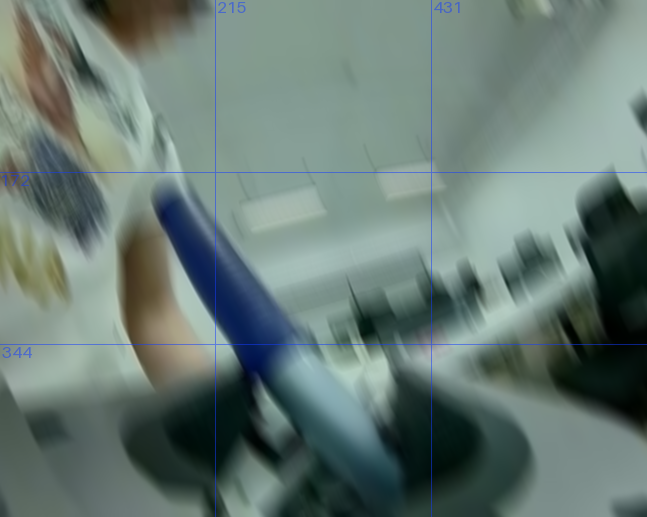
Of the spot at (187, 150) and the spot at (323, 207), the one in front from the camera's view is the spot at (187, 150).
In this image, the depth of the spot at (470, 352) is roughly 0.98 m.
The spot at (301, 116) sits 2.88 m from the camera.
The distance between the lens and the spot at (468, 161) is 4.15 m.
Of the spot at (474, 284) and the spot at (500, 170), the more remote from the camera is the spot at (474, 284).
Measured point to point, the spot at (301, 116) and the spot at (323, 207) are 2.44 m apart.
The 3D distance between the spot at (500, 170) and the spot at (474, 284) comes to 2.34 m.
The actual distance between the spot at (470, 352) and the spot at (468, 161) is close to 4.65 m.
